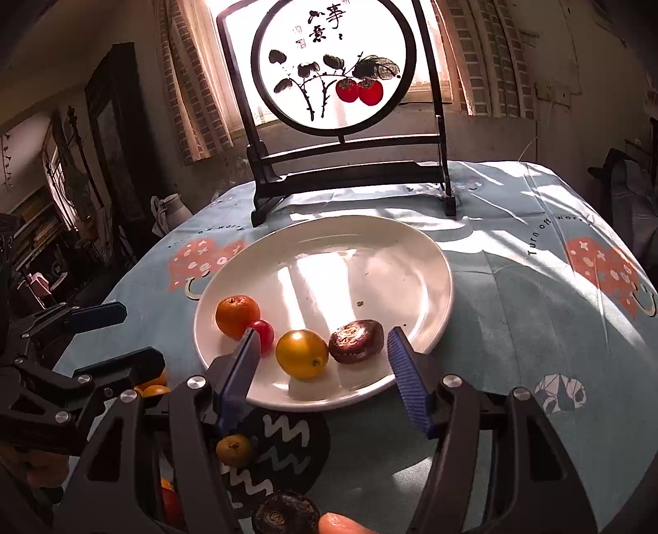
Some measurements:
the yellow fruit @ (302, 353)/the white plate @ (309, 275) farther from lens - The white plate.
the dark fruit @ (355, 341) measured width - 42 mm.
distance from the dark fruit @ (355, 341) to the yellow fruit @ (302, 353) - 38 mm.
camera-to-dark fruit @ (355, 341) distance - 174 mm.
